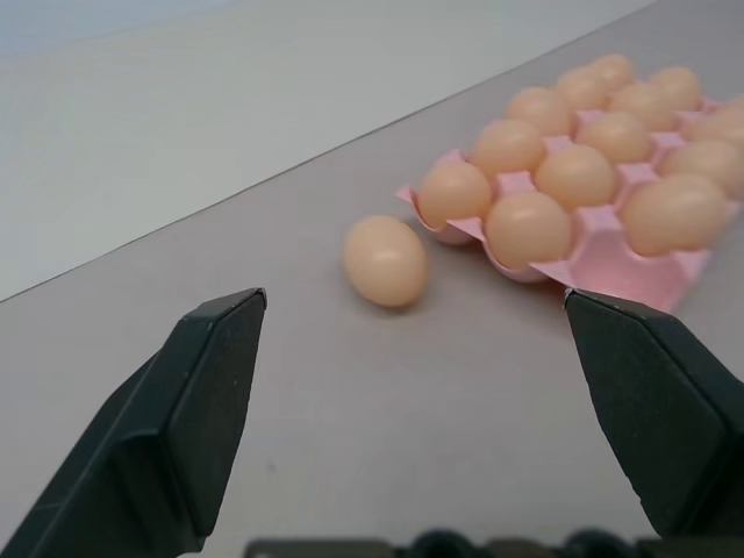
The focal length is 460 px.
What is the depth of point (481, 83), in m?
0.39
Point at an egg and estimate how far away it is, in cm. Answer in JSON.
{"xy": [386, 260], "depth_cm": 20.1}
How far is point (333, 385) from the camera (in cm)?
18.6
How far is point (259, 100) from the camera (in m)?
0.37
